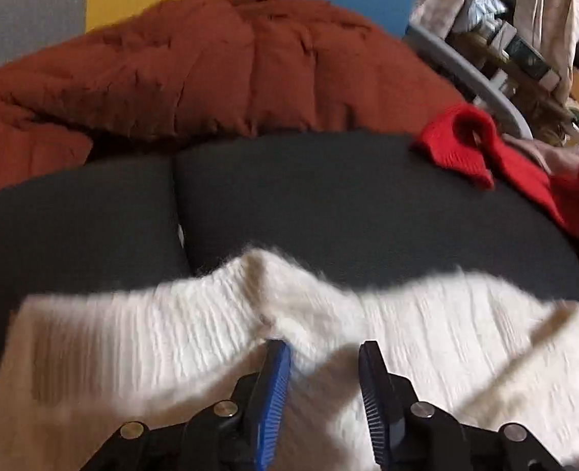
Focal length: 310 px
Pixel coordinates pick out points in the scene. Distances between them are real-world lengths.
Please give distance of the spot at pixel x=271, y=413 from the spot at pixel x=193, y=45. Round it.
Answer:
~0.35 m
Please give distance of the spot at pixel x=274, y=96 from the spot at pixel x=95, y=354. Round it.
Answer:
~0.29 m
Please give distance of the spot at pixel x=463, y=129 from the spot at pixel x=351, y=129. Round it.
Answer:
~0.12 m
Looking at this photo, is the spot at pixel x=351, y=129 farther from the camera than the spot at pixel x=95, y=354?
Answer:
yes
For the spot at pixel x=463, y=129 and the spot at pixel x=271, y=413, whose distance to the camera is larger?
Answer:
The spot at pixel x=463, y=129 is further.
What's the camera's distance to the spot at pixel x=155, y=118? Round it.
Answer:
0.30 m, roughly.
